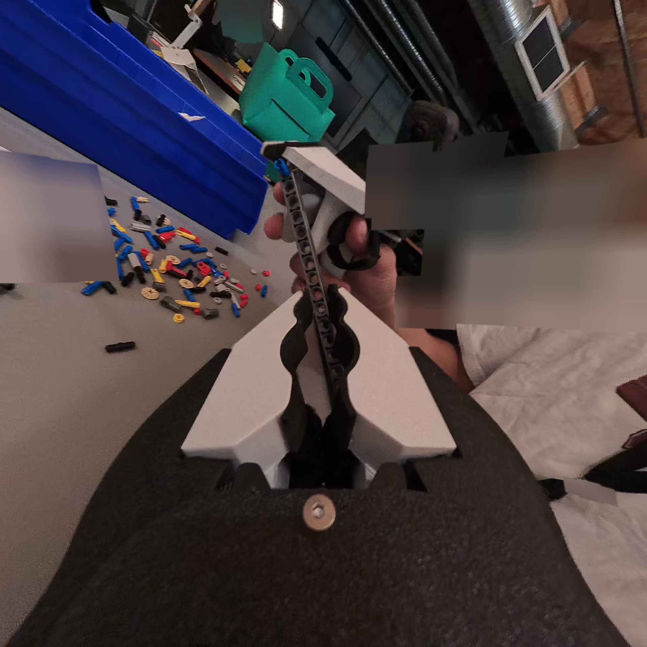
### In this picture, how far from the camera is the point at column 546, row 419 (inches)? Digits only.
10.5

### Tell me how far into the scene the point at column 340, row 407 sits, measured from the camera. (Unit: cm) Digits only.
8.1

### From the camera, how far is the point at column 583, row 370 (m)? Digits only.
0.277

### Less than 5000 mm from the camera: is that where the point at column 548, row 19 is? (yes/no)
yes

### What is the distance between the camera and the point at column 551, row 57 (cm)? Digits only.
274.4

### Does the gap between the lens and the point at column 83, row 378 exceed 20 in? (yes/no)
no

